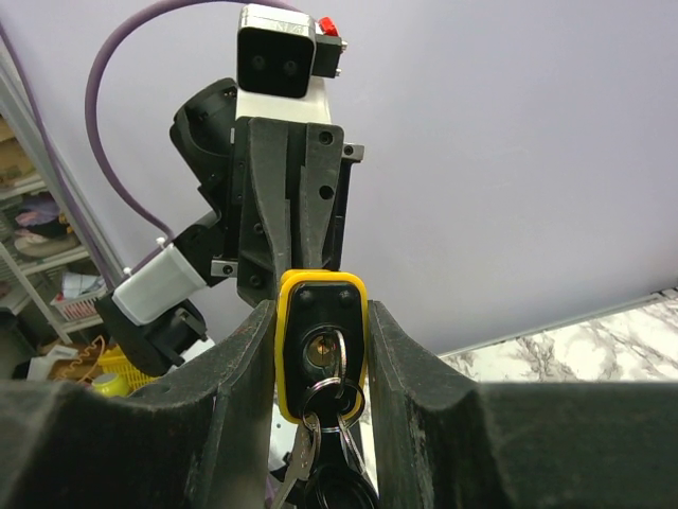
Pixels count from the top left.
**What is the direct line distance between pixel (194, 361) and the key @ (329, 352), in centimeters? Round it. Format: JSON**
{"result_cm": 5}

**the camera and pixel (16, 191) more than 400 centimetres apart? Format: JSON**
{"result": false}

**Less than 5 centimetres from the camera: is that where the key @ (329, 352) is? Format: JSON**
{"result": false}

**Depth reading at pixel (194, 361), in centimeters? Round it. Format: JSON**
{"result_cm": 9}

